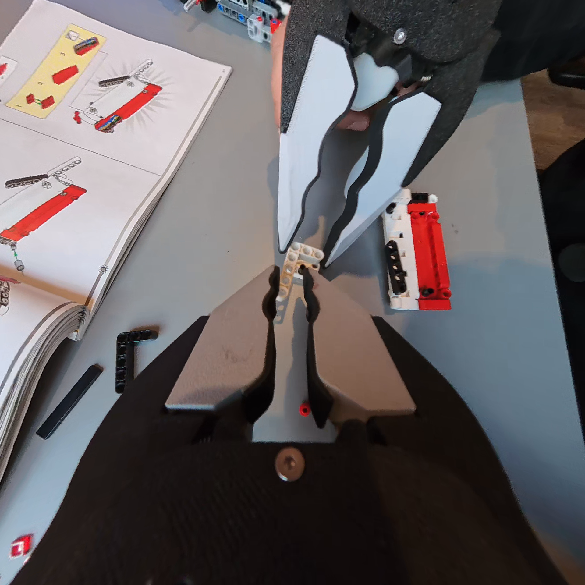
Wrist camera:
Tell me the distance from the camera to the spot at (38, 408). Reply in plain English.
The camera sees the spot at (38, 408) at a depth of 159 mm.

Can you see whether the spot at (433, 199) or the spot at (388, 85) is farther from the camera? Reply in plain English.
From the camera's viewpoint, the farther of the spot at (433, 199) and the spot at (388, 85) is the spot at (433, 199).

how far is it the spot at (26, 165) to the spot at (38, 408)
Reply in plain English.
A straight line from the spot at (26, 165) to the spot at (38, 408) would be 182 mm long.

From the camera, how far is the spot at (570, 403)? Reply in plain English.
The spot at (570, 403) appears at a camera distance of 180 mm.

